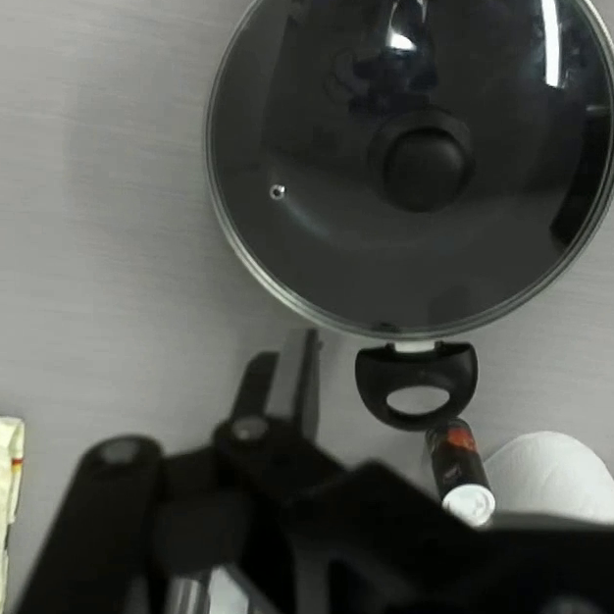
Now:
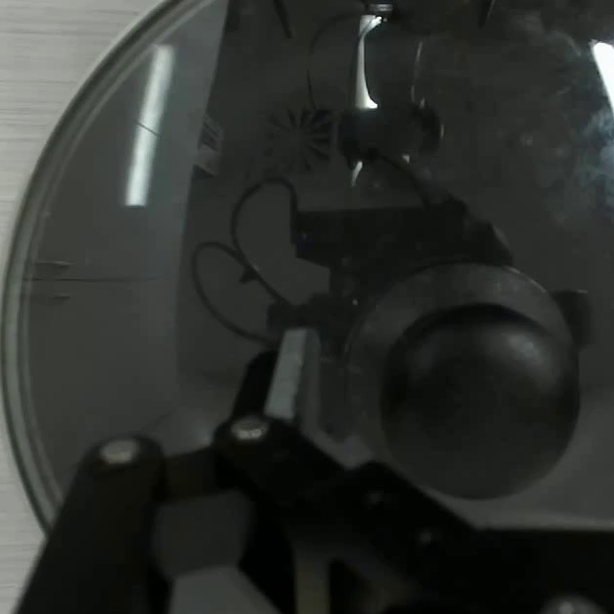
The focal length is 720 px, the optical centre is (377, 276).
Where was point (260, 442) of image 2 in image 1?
on the gripper
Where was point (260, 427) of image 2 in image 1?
on the gripper
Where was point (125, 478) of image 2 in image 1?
on the gripper
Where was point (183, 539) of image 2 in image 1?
on the gripper
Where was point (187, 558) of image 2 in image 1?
on the gripper
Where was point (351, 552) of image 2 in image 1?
on the gripper
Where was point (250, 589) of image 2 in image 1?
on the gripper
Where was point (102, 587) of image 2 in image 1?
on the gripper
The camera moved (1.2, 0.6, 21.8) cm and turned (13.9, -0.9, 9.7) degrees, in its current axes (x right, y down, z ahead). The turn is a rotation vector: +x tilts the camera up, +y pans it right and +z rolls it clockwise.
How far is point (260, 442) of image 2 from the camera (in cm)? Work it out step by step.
Match in image 1: it moves with the camera, so can't triangulate
Estimated depth ≈ 11.2 cm
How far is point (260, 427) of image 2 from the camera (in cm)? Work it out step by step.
Match in image 1: it moves with the camera, so can't triangulate
Estimated depth ≈ 11.5 cm
